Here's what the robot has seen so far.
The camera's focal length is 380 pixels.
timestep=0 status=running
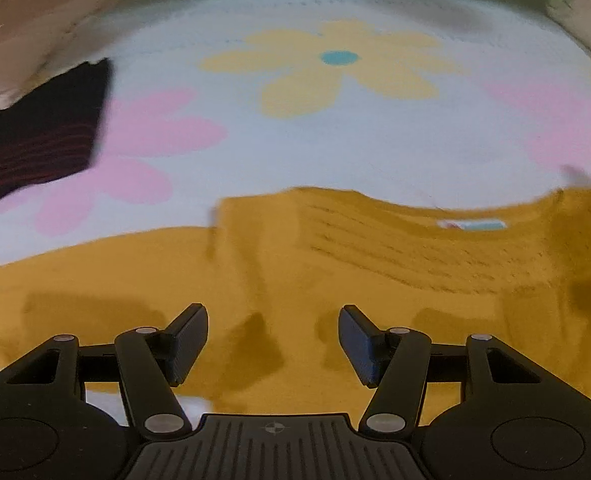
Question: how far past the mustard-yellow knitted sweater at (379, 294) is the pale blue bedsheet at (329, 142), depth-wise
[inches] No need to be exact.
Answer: about 4 inches

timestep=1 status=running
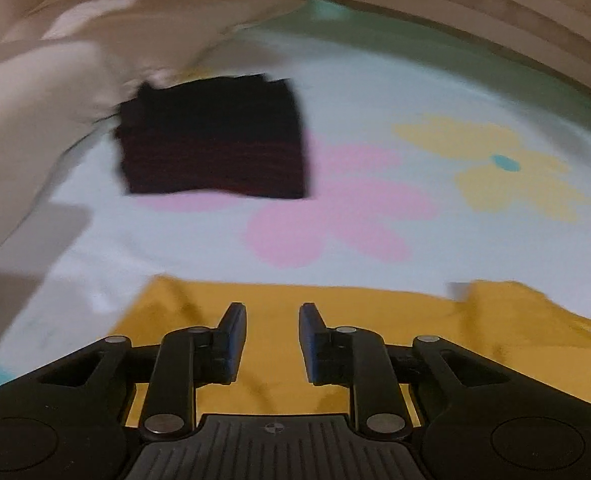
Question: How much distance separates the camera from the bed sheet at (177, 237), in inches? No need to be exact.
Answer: about 12 inches

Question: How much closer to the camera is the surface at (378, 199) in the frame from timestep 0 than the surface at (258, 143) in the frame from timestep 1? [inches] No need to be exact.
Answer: 4 inches

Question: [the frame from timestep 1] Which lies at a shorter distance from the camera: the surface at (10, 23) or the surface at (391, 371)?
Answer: the surface at (391, 371)

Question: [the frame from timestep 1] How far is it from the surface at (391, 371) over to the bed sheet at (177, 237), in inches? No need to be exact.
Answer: about 10 inches

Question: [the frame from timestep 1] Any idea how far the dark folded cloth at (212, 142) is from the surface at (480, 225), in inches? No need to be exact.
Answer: about 12 inches

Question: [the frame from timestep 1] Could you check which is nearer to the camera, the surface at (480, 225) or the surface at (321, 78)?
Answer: the surface at (480, 225)

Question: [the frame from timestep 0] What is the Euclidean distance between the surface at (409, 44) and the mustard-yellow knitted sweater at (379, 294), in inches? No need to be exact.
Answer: about 15 inches

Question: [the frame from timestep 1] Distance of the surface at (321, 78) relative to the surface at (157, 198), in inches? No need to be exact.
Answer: about 14 inches

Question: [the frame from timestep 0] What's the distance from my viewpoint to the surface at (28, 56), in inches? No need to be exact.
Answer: about 18 inches

